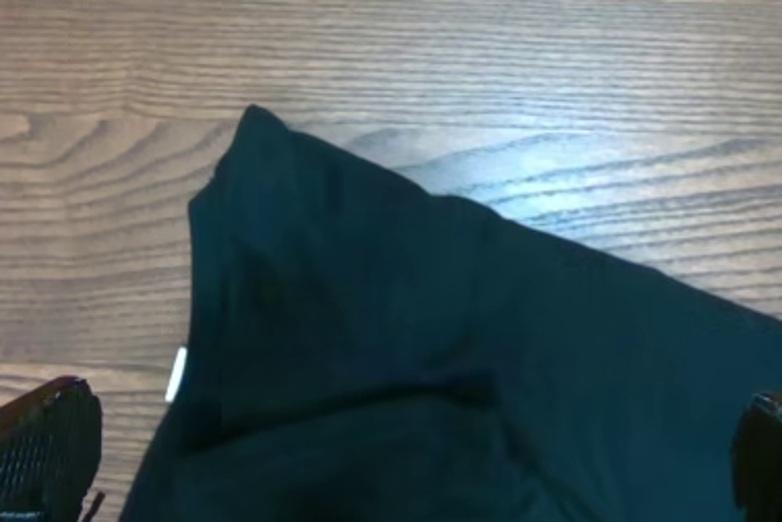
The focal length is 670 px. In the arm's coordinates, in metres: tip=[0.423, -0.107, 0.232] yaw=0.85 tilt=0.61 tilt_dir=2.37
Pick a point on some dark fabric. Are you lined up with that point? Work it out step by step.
Dark fabric: pixel (385, 299)
Where the gripper would land, going straight down: (401, 325)
Gap right in the picture ≈ -0.007 m
Gap up in the picture ≈ 0.012 m
Picture right, in the arm's axes = (cos(yaw), sin(yaw)) = (cos(0.85), sin(0.85)) = (0.660, 0.751)
Picture up, in the arm's axes = (-sin(yaw), cos(yaw)) = (-0.751, 0.660)
Move = gap right * picture right + gap up * picture up = -0.007 * (0.660, 0.751) + 0.012 * (-0.751, 0.660) = (-0.014, 0.003) m
Target = tip + move = (0.423, -0.107) + (-0.014, 0.003) = (0.409, -0.104) m
Distance to move = sqrt((-0.014)^2 + 0.003^2) = 0.014 m
Lined up (within 0.02 m)? 0.014 < 0.02, so yes
